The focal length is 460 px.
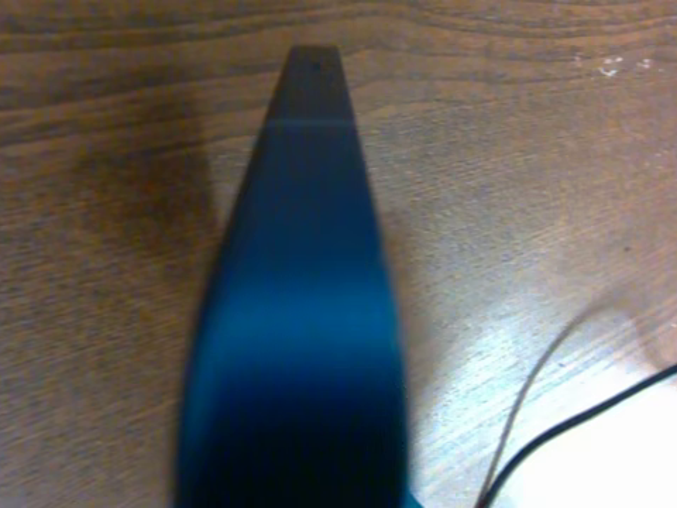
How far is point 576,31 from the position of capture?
165mm

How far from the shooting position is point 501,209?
0.170 meters

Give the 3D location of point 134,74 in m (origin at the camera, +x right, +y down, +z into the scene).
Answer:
(-0.042, -0.037, 0.091)

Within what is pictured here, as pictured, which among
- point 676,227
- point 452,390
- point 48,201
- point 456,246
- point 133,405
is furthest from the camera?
point 676,227

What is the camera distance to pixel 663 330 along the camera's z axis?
0.980 ft

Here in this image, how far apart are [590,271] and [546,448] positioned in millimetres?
101

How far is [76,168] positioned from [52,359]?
4.2 centimetres

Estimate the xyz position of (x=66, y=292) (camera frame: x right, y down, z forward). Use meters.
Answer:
(-0.058, 0.008, 0.096)

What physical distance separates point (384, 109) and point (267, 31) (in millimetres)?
39

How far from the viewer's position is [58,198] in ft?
0.295

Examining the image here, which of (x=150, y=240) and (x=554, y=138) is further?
(x=554, y=138)

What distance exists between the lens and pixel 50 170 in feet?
0.288

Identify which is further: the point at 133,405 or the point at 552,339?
the point at 552,339

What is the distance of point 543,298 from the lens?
20.5 centimetres

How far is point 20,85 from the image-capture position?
81mm

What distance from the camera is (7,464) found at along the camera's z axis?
0.323 feet

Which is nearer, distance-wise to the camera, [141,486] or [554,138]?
[141,486]

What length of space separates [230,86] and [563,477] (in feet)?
0.957

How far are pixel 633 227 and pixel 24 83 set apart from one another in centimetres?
25.6

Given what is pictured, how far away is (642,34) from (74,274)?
223 mm

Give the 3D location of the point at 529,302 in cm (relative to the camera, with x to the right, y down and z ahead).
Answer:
(8.2, 2.1, 19.9)

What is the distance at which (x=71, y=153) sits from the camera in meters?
0.089

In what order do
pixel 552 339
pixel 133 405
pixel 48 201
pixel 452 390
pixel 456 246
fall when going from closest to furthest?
pixel 48 201 → pixel 133 405 → pixel 456 246 → pixel 452 390 → pixel 552 339
